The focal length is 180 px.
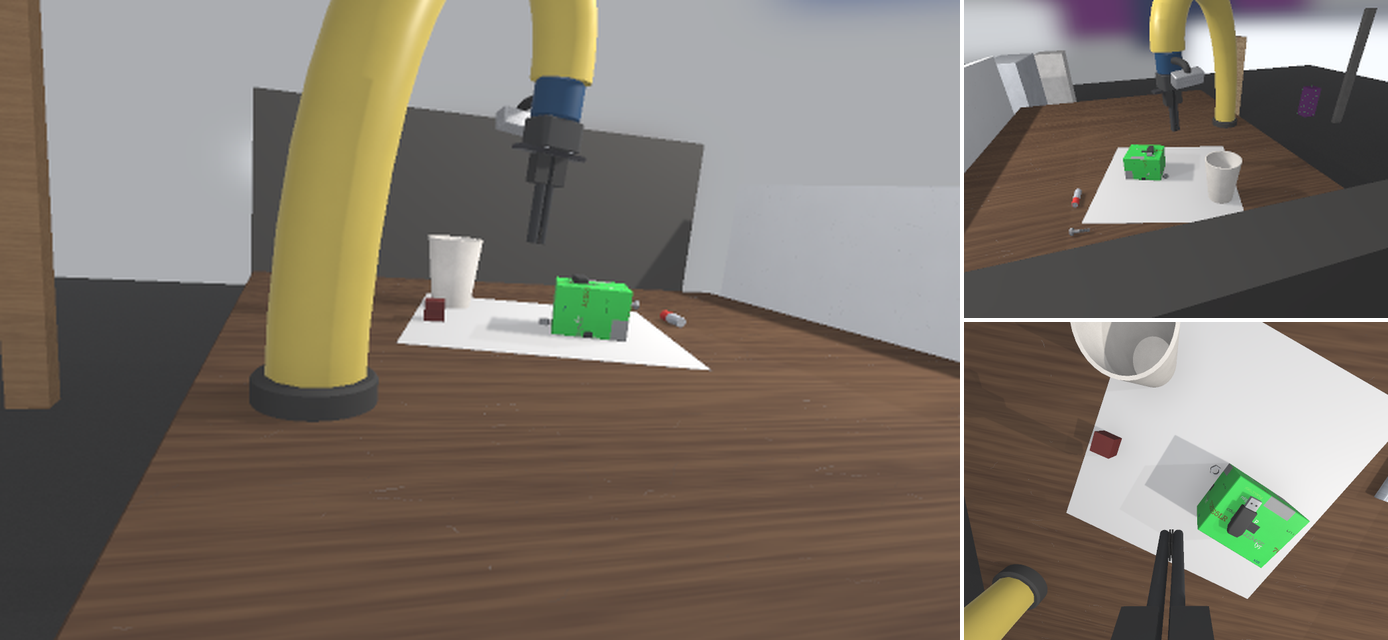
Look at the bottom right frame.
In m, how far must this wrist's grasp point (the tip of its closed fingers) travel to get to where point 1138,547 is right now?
0.159

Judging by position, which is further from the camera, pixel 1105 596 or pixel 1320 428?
pixel 1105 596

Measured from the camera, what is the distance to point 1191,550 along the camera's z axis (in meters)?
0.283

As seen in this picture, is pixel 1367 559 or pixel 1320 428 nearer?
pixel 1320 428

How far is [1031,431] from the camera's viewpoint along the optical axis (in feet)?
0.815

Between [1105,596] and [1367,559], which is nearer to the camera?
[1367,559]

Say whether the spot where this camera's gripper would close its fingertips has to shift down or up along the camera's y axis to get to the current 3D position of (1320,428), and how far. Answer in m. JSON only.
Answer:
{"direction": "up", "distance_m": 0.110}

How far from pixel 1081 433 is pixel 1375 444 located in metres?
0.365

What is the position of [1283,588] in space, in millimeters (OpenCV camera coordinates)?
(171, 172, 289)

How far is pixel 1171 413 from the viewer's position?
22.4 cm

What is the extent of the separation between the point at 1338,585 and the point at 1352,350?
0.316 meters

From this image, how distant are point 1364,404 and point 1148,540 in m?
0.321

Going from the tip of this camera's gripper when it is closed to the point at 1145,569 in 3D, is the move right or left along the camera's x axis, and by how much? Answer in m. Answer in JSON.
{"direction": "left", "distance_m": 0.047}

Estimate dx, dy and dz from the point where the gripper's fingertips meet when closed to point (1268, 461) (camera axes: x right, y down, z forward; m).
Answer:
(0.121, -0.074, 0.076)

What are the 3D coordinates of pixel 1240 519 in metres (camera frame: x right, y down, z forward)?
(0.065, 0.039, 0.184)

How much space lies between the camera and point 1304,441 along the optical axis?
220mm

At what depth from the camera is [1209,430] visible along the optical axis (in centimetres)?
22.6

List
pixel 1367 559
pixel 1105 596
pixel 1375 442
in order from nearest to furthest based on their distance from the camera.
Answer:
pixel 1375 442
pixel 1367 559
pixel 1105 596

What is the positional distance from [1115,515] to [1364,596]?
0.403m

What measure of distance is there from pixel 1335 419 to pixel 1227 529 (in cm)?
18.0

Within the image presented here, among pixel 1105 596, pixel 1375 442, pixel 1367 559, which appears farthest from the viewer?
pixel 1105 596

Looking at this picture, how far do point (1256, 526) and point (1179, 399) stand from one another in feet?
0.558

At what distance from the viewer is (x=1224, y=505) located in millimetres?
190

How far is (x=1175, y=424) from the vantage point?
22.8cm

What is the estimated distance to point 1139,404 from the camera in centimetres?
22.5

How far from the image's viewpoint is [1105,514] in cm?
27.8

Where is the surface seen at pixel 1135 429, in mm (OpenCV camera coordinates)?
(-53, -67, 234)
